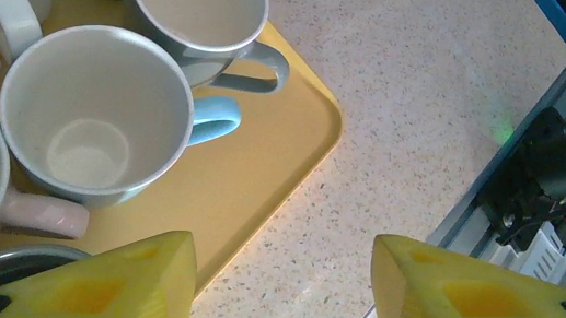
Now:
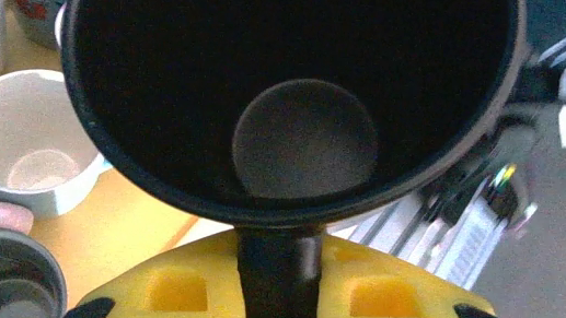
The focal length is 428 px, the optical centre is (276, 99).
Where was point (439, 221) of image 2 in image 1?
[508, 244]
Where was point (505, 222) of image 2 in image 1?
out of view
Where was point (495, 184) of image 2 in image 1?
[565, 208]
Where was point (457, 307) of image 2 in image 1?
on the gripper
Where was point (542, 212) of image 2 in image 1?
out of view
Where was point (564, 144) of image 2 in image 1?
out of view
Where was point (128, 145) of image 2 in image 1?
on the gripper
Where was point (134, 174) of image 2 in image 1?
on the gripper
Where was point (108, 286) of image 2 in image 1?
on the gripper
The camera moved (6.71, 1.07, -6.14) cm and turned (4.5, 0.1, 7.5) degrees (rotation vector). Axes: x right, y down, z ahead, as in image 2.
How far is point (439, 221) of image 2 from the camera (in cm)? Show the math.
In image 1: (508, 244)
Lens distortion: small
Corrected for the turn = (508, 244) rotated by (-4.5, -0.1, -7.5) degrees = (533, 249)
Disparity in x = 533 - 439 = 94 px
Pixels from centre = 533 - 276 = 257 px
Depth = (focal length * move right - pixels from centre * move ahead) / disparity = (428 * 6.71 - 257 * (-6.14)) / 94 = (2871.88 - (-1577.98)) / 94 = 4449.86 / 94 = 47.3 cm
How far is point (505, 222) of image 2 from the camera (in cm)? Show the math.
In image 1: out of view, so can't triangulate
Depth by eye ≈ 50.5 cm
